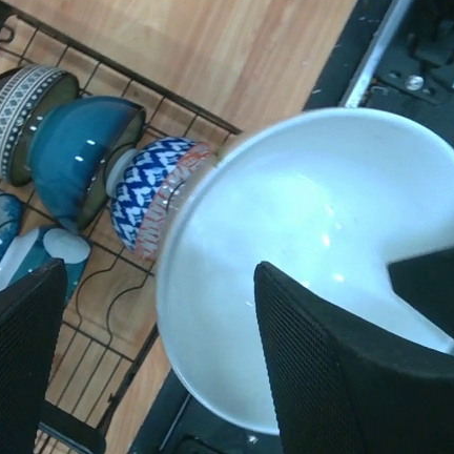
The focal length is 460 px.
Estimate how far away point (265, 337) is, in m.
0.128
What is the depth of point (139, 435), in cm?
49.9
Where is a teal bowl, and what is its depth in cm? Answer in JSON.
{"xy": [91, 127], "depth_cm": 34.9}
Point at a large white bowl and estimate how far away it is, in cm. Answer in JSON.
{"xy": [343, 193], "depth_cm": 18.2}
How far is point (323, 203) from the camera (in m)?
0.189
